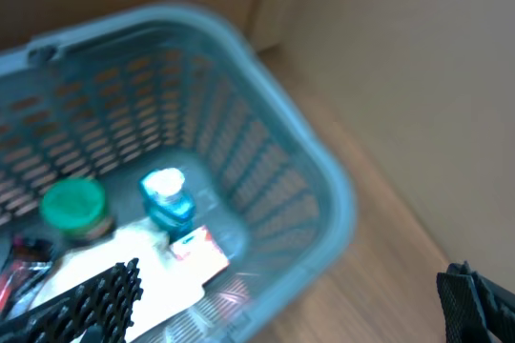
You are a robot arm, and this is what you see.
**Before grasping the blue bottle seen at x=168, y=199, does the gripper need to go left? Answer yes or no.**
Yes.

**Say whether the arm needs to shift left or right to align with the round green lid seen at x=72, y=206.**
Left.

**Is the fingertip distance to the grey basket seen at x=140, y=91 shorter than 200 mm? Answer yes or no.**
No.

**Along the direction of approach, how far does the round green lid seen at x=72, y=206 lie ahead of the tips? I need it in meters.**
Approx. 0.240 m.

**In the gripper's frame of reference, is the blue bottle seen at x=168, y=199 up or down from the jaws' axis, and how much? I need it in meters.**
0.119 m down.

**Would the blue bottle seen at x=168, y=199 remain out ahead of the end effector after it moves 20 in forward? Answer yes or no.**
No.

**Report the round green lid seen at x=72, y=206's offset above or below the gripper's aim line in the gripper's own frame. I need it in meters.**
0.125 m down.

